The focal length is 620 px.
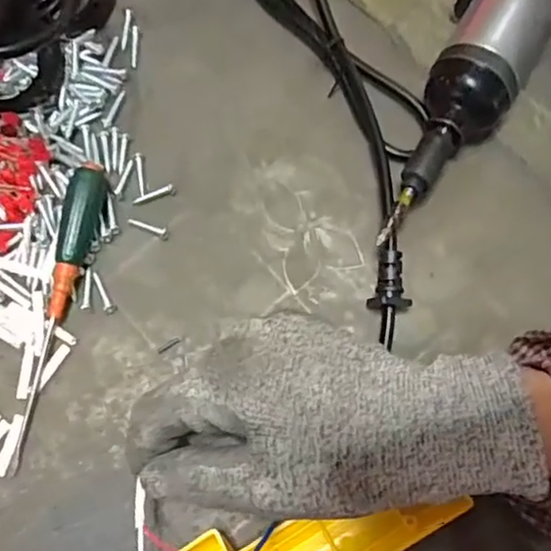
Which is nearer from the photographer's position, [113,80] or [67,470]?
[67,470]

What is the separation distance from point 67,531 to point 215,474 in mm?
100

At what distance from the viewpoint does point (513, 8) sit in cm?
30.4

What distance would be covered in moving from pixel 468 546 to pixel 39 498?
197 mm

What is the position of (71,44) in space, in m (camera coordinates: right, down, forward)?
(-0.107, -0.120, 0.334)

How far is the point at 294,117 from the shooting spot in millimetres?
331

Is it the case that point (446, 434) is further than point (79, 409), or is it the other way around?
point (79, 409)

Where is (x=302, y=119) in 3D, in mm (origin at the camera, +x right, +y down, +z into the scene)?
(14, -80, 331)

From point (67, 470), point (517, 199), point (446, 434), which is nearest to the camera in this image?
point (446, 434)

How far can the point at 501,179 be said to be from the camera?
0.319 meters

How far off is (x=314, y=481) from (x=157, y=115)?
0.213 meters

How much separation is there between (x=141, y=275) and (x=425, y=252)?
14.1 cm

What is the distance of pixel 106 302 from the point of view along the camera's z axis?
30.5cm

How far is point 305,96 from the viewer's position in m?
0.334

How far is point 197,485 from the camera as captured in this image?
0.230 m

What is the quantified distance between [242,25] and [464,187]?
148 millimetres

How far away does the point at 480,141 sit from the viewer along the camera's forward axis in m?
0.323

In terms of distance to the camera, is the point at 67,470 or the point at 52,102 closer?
the point at 67,470

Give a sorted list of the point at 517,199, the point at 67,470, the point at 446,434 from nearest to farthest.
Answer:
the point at 446,434, the point at 67,470, the point at 517,199

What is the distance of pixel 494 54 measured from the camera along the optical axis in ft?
0.968

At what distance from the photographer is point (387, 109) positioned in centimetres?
33.8

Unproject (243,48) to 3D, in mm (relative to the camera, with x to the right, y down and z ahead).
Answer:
(-17, -121, 342)

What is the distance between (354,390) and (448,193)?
5.58 inches
